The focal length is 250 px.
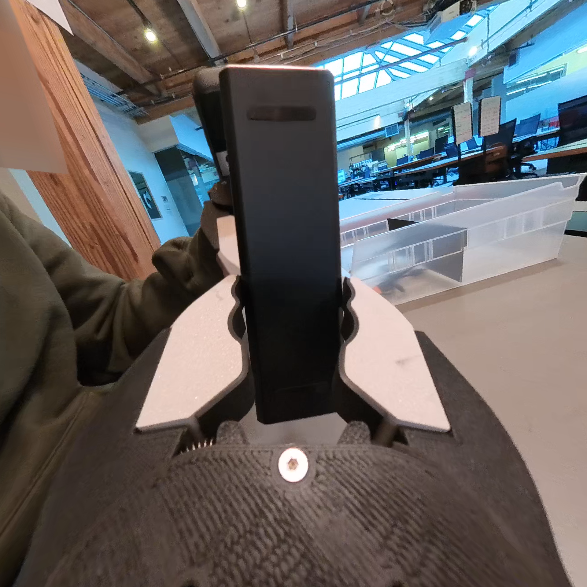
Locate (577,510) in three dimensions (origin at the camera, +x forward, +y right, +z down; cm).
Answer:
(11.6, 13.3, 10.2)

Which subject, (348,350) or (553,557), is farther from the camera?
(348,350)

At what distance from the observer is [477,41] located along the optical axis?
196.80 inches

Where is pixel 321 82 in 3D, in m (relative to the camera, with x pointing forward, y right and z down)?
(0.103, 0.012, -0.089)

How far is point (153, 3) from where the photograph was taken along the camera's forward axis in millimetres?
3008

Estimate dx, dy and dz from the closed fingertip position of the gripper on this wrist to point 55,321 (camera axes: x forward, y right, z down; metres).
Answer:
(0.133, -0.269, 0.039)

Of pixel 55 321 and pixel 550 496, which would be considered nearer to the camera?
pixel 550 496

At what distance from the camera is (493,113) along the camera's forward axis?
7.811 feet

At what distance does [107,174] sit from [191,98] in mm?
5149

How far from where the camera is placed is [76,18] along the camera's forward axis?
2773mm

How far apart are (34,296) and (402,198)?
1.06m

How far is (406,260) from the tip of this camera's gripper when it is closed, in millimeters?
210

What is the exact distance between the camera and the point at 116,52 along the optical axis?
3.37m

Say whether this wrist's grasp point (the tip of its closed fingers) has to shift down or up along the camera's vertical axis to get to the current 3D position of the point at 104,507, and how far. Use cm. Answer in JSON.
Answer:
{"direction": "down", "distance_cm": 4.9}

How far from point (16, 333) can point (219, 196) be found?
0.23 m

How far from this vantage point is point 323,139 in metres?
0.11

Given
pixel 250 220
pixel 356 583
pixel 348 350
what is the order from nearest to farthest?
pixel 356 583, pixel 348 350, pixel 250 220

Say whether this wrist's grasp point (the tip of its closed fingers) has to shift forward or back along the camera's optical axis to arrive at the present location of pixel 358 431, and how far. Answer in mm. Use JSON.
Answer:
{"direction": "back", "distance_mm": 85}

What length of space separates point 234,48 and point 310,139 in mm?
5841

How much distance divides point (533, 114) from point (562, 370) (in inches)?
279.05

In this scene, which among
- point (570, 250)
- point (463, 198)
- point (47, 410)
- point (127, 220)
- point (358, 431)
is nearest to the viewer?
point (358, 431)

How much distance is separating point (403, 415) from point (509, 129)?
13.743 ft

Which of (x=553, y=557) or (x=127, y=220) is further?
(x=127, y=220)

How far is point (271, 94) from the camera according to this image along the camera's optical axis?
0.10 meters

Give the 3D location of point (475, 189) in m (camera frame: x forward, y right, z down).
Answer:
(0.431, 0.318, -0.183)

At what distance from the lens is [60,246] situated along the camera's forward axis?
32.4cm

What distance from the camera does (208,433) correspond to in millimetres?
66
